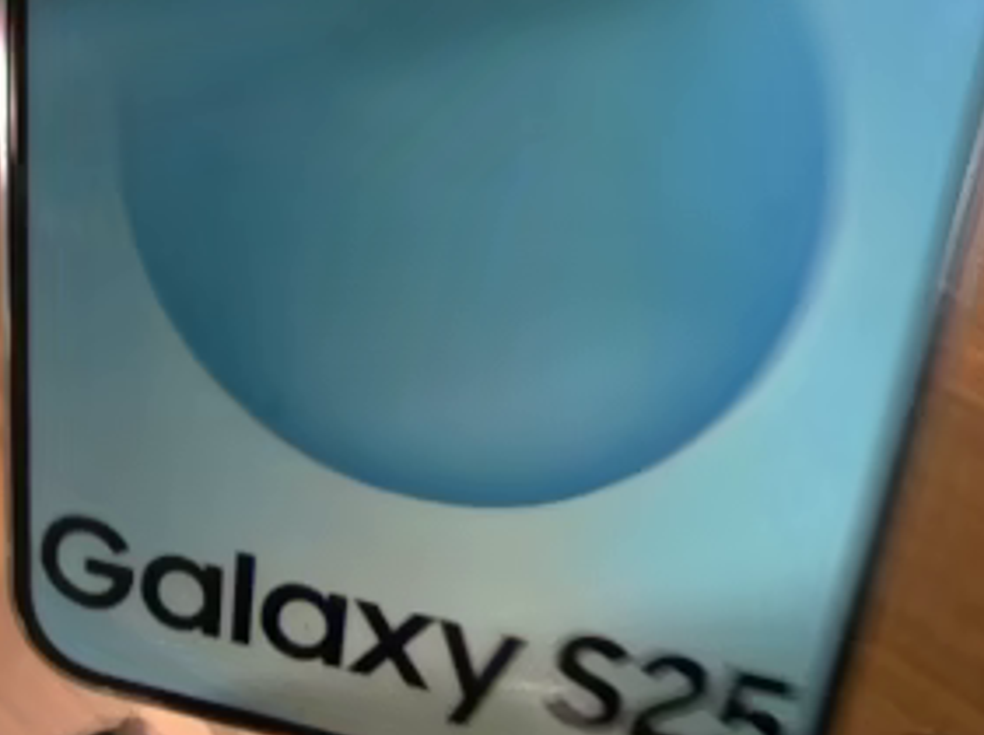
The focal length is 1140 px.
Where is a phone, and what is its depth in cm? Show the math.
Location: (502, 187)
Edge pixels: (8, 69), (945, 304)
Span in the image = √((945 - 8)² + (304 - 69)²) = 966 px
Physical span ≈ 7.1 cm
Distance from the camera = focal length × physical span / span in the image = 1140 × 7.1 / 966 = 8.4 cm
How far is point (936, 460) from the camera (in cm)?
34.9
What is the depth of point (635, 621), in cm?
8.8
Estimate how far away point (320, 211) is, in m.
0.084
